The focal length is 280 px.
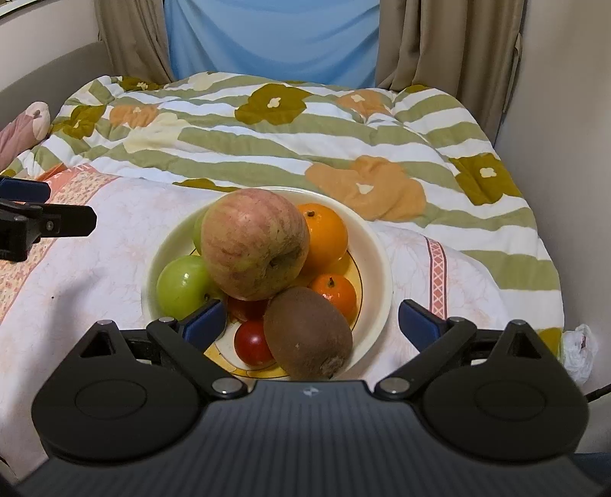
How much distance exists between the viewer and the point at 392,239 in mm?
285

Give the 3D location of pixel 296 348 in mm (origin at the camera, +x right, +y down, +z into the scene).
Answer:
(-7, 61, 148)

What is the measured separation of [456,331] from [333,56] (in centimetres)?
144.2

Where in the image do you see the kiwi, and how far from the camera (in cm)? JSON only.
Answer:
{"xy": [307, 332], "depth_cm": 15.1}

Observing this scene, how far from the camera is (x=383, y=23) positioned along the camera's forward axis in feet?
2.928

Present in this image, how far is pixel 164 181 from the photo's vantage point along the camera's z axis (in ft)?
2.209

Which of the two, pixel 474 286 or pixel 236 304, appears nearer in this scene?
pixel 236 304

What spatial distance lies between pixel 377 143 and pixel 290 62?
2.852 ft

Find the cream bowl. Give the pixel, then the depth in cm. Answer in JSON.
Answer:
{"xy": [376, 244], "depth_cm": 23.4}

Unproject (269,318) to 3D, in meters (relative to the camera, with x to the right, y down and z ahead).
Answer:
(-0.024, 0.050, 0.169)

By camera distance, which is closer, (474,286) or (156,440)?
(156,440)

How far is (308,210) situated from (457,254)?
0.165 meters

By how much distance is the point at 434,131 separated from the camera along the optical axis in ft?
2.733

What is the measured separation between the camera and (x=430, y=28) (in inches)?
30.56

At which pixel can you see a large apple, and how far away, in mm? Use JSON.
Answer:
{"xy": [254, 243], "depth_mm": 151}

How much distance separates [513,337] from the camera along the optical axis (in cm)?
6.9

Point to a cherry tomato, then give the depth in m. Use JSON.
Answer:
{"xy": [251, 342], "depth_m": 0.178}

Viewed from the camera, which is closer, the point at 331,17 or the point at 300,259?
the point at 300,259

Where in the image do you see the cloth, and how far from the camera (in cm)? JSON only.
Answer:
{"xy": [95, 275], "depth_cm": 23.8}

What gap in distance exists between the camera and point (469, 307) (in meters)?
0.222

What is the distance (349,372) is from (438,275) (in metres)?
0.126

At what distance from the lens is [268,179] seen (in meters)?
0.633
